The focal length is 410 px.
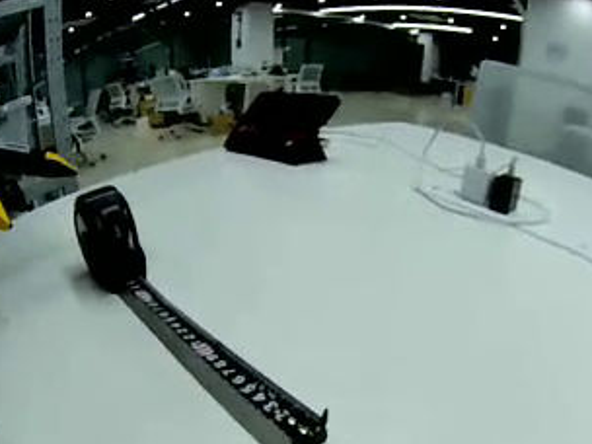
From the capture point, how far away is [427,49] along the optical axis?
5.552 metres

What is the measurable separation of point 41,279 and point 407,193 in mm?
446

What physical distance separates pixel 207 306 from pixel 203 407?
10.0 cm

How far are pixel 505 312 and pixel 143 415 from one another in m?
0.273

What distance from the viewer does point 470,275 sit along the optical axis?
0.341 metres

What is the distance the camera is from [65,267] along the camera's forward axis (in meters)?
0.385

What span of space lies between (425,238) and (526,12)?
5428mm

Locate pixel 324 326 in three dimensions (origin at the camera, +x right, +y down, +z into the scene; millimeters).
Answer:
(20, 72, 280)

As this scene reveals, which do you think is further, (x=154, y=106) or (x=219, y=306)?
(x=154, y=106)

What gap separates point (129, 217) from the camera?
0.352m

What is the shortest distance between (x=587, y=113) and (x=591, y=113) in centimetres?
1.2

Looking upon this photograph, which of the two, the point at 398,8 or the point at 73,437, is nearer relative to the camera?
the point at 73,437

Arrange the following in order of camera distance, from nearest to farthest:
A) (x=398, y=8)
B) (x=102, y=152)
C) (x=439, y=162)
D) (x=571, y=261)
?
(x=571, y=261) < (x=439, y=162) < (x=102, y=152) < (x=398, y=8)

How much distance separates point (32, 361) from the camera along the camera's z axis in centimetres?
25.3

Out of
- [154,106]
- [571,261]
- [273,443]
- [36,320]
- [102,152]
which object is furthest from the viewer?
[154,106]

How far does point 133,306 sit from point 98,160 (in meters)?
3.745

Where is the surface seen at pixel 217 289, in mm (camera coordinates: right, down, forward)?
(-64, 52, 326)

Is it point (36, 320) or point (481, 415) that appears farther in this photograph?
point (36, 320)

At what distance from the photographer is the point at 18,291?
0.349 m

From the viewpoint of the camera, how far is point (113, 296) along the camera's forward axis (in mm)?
327

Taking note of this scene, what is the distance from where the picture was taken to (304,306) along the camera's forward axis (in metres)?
0.302

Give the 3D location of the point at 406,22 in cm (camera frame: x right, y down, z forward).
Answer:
(149.8, -308.2, 552.2)

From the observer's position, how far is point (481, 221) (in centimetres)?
45.8
